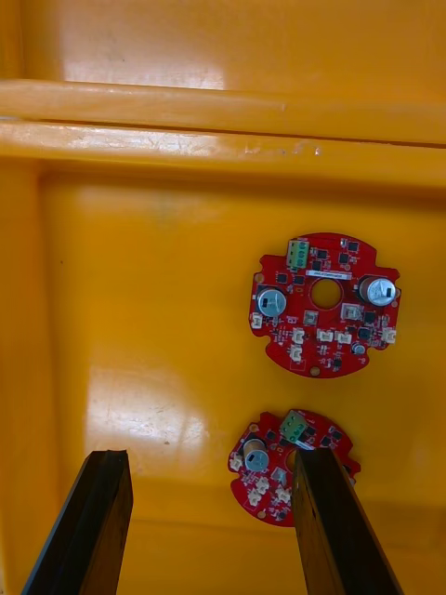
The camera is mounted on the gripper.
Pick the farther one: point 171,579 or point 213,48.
Point 171,579, I'd say.
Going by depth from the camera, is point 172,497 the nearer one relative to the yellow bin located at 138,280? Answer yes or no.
no
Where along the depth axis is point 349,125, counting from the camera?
15.0 cm.
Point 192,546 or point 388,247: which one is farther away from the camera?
Point 192,546 is more distant.
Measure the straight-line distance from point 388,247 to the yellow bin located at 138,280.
roughly 15.9 cm
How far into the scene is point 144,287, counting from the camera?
About 24.1 cm.
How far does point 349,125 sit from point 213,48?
That's roughly 10.2 cm.
